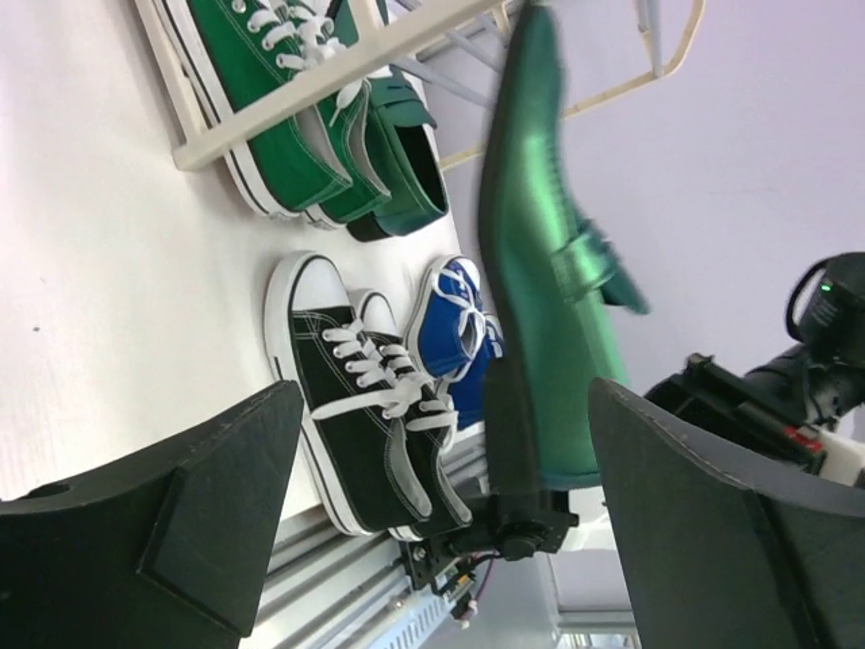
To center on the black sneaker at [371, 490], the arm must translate left.
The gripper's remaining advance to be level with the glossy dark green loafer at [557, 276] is 124 mm.
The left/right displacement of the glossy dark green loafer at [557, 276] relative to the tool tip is 62 mm to the right.
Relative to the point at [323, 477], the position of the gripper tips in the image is higher.
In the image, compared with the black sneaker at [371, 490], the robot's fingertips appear higher.
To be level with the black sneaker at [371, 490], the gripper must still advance 97 mm.
